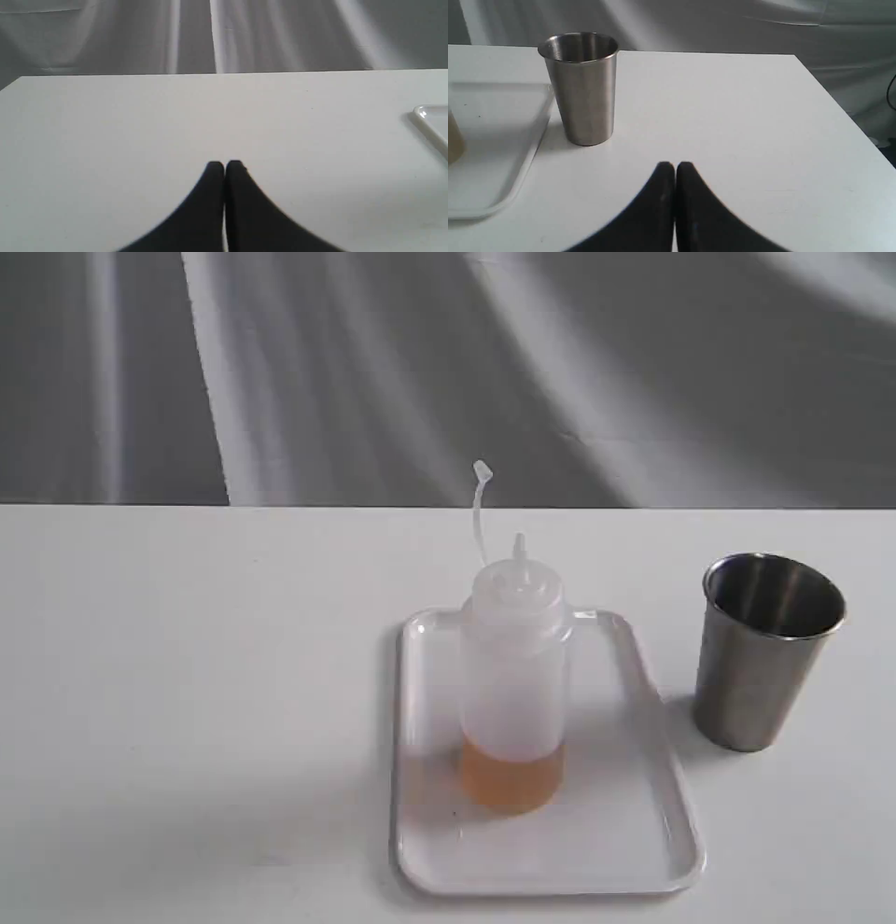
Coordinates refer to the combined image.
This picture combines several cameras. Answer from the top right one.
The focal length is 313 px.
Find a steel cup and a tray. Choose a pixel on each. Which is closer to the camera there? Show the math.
Steel cup: pixel (582, 88), depth: about 33.5 cm
Tray: pixel (500, 147), depth: about 37.3 cm
Depths: 33.5 < 37.3
Answer: steel cup
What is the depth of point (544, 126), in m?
0.413
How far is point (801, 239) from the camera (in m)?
0.305
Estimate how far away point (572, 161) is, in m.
0.365
